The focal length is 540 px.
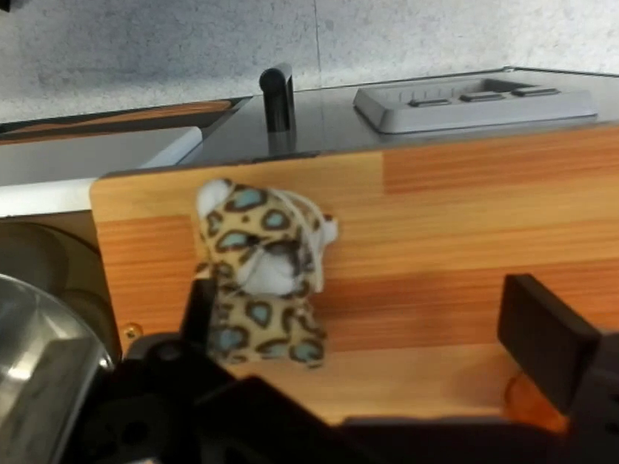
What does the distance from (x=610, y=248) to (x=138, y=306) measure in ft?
0.62

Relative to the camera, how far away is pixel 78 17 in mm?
723

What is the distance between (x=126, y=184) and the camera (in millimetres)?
212

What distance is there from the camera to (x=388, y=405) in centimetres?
23.8

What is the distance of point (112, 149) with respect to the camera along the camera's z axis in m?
0.31

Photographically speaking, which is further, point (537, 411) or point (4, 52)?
point (4, 52)

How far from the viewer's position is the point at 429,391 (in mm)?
235

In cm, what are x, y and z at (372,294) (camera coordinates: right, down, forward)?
(2.5, 2.5, 22.1)

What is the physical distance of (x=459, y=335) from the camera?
0.742 ft

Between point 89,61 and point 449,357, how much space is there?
69.2 centimetres

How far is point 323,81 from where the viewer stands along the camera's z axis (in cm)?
73.7

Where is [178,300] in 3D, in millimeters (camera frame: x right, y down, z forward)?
(-55, 29, 225)

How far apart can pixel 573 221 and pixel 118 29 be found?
682 mm

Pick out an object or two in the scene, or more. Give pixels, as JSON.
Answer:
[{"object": "tiger plush toy", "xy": [266, 323]}]

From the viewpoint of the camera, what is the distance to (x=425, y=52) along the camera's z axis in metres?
0.72

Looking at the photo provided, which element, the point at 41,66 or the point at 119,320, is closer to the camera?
the point at 119,320

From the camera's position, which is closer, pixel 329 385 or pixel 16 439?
pixel 16 439

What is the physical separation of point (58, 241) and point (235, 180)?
116 mm
